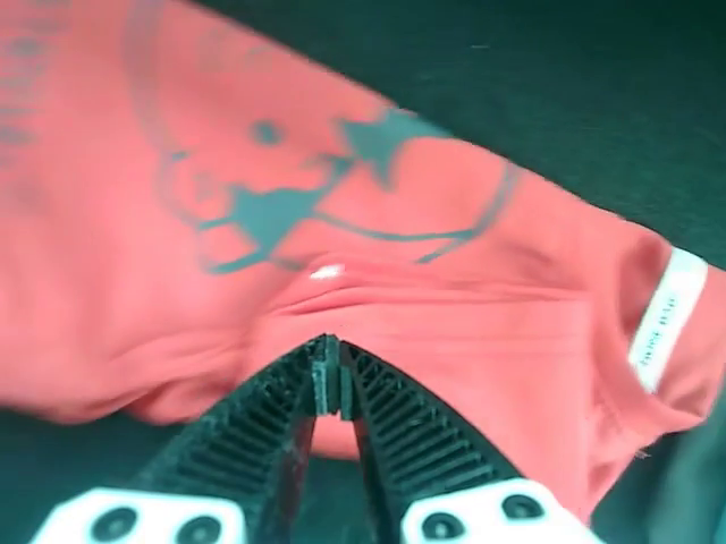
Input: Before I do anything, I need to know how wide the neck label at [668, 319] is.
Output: About 14 mm
